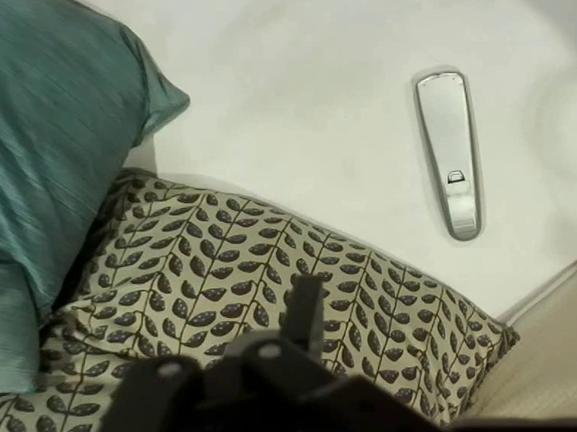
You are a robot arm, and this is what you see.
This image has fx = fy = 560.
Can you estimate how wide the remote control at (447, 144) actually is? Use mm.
45 millimeters
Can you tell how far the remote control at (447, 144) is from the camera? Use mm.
541 millimeters
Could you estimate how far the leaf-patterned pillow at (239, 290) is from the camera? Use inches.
19.4 inches
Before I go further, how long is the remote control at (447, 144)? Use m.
0.167 meters
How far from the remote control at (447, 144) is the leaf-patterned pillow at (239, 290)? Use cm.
24.0 centimeters
